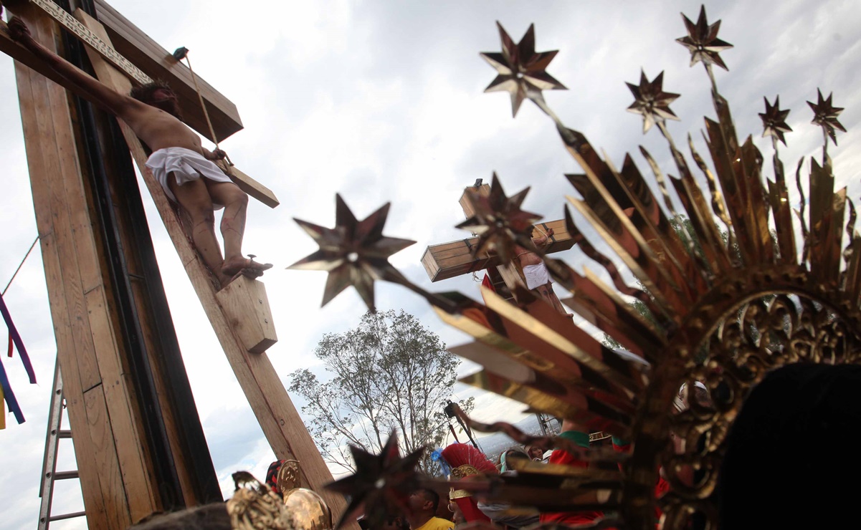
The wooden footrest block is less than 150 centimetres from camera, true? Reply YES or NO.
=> NO
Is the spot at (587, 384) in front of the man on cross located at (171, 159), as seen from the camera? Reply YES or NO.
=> YES
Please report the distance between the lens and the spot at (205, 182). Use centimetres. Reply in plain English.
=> Maybe 398 centimetres.
